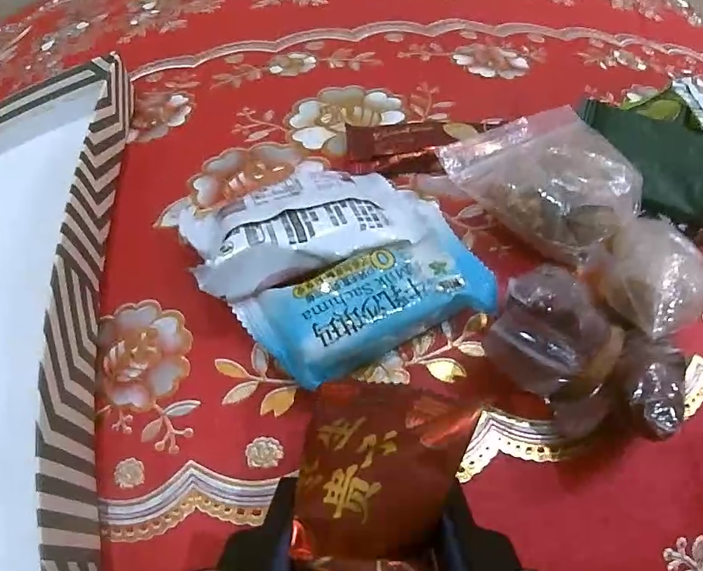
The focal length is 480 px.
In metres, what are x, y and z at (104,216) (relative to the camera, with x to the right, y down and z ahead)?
(-0.108, -0.034, 0.190)

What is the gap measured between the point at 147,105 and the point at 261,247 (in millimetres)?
166

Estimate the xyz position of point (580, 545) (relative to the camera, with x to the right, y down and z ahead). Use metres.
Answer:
(0.076, 0.083, 0.126)

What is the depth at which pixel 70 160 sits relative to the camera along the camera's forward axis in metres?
0.227

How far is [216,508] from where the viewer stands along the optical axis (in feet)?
0.450

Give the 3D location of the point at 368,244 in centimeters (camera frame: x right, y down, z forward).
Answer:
(0.6, -1.3, 15.6)

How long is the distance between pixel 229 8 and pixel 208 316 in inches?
10.68

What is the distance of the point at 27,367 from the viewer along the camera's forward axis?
0.164 metres

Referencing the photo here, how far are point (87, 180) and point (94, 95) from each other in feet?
0.336

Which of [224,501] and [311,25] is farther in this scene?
[311,25]

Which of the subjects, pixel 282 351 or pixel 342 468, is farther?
pixel 282 351

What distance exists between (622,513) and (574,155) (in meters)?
0.135

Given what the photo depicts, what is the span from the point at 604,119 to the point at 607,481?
168mm

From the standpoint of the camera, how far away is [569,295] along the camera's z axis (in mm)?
126

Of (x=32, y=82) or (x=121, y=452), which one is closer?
(x=121, y=452)

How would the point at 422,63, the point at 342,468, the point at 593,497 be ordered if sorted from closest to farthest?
1. the point at 342,468
2. the point at 593,497
3. the point at 422,63

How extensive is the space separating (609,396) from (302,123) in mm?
185

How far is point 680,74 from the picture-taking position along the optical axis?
0.278 meters

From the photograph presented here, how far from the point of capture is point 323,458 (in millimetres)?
99

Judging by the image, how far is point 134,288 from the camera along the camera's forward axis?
18.2cm

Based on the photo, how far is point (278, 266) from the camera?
0.154 metres

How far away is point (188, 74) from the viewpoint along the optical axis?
0.868ft

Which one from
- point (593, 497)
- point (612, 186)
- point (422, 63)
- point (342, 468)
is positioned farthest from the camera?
point (422, 63)
